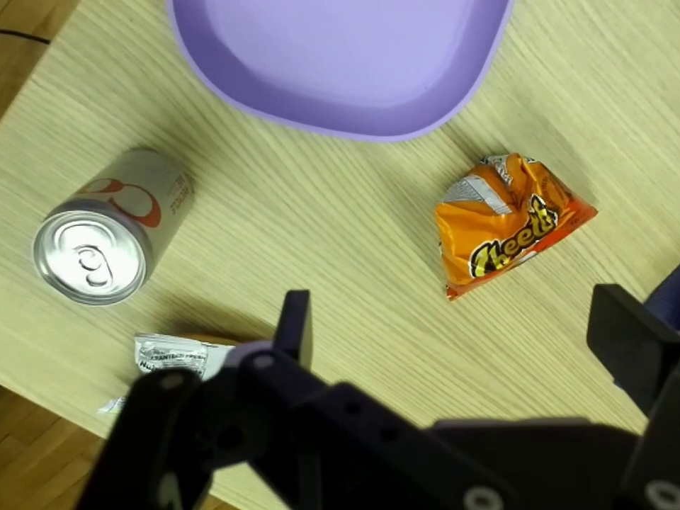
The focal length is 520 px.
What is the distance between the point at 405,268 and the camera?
385 millimetres

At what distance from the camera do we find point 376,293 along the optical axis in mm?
394

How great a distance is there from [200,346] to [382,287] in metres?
0.139

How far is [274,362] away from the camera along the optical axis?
11.7cm

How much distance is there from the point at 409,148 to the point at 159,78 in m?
0.163

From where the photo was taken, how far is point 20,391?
1.415 ft

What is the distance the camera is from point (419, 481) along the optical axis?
0.073 m

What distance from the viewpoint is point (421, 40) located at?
314 millimetres

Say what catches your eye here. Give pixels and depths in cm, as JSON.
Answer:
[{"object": "table", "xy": [321, 247], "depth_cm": 37.6}]

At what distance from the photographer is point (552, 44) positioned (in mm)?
315

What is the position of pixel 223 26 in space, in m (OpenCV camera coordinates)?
(-0.068, -0.134, 0.307)

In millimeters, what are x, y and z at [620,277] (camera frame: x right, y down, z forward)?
(214, 17, 392)

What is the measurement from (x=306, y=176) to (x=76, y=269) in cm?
15.3

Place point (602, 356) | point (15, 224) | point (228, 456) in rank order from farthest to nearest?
point (15, 224)
point (602, 356)
point (228, 456)

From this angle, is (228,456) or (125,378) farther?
(125,378)

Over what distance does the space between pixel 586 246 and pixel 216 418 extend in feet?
1.116

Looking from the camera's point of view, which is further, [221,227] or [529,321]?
[529,321]

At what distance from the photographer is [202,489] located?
0.110m
